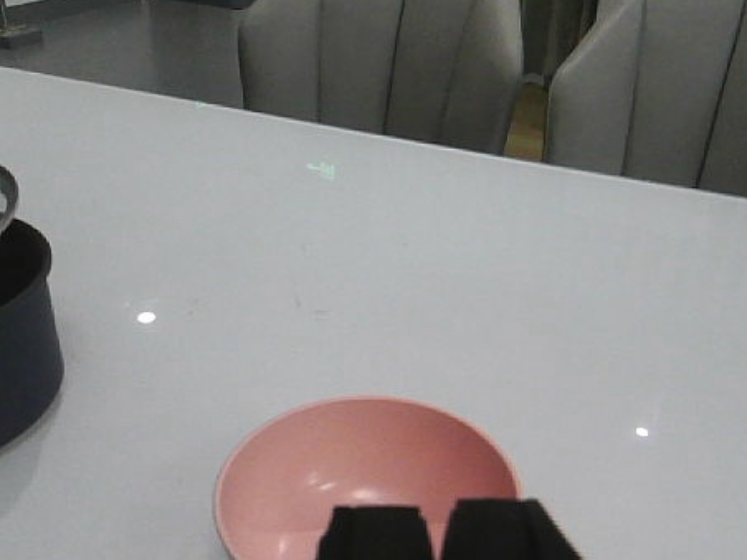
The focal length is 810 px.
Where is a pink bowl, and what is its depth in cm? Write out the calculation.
Location: (351, 451)
Opposite edges: (218, 527), (488, 441)
Size in the image = √((488 − 218)² + (527 − 441)²) = 283 px
Real size ≈ 13.4 cm
Depth = focal length × real size ÷ size in the image = 810 × 13.4 ÷ 283 = 38.4 cm
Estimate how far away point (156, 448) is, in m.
0.46
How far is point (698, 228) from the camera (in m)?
0.78
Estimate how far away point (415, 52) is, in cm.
133.9
